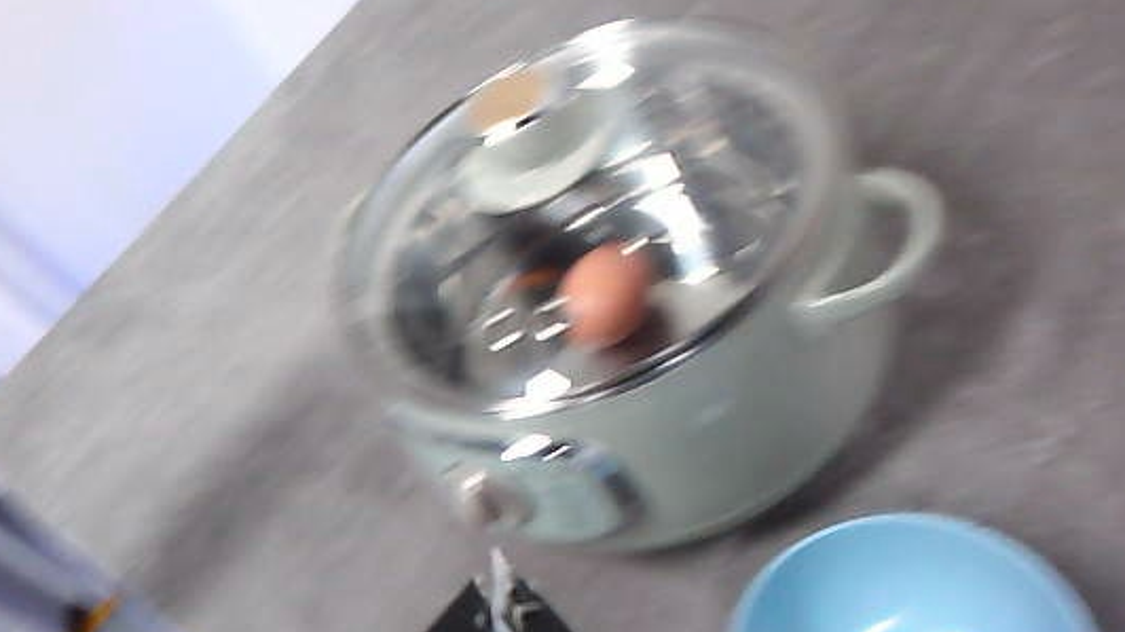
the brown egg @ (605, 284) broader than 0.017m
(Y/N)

Y.

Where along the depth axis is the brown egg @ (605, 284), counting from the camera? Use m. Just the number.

0.460

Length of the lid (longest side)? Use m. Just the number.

0.220

